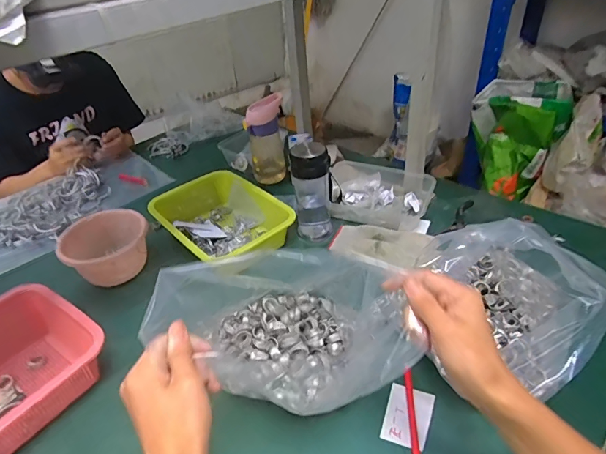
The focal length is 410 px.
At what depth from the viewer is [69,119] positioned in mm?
1180

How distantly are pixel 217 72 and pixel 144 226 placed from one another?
190.6 centimetres

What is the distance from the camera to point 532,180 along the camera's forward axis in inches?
63.22

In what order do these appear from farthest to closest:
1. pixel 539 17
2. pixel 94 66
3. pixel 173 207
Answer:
pixel 539 17, pixel 94 66, pixel 173 207

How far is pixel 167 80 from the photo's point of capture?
7.095 ft

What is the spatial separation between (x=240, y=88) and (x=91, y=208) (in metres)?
1.832

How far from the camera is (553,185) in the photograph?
1.521 m

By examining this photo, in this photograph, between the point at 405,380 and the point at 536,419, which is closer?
the point at 536,419

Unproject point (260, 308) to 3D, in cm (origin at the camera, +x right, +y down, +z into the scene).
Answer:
(-6.4, 12.2, 60.8)

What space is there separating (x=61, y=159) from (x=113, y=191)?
7.69 inches

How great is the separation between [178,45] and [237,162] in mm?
1433

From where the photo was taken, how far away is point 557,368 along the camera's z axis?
17.77 inches

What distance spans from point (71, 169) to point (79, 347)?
0.576 meters

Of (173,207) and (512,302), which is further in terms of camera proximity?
(173,207)

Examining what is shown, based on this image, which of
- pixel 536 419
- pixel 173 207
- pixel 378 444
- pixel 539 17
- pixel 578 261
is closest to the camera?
pixel 536 419

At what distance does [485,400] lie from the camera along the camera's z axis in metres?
0.317

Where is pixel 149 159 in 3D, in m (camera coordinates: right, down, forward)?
(-0.424, -0.185, 1.129)

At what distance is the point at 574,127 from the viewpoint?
53.95 inches

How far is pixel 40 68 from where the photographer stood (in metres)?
0.916

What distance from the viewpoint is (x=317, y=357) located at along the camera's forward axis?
503 mm

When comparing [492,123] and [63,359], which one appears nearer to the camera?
[63,359]

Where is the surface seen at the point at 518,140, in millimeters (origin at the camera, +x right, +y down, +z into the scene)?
(870, -350, 1648)

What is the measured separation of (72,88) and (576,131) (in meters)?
1.587
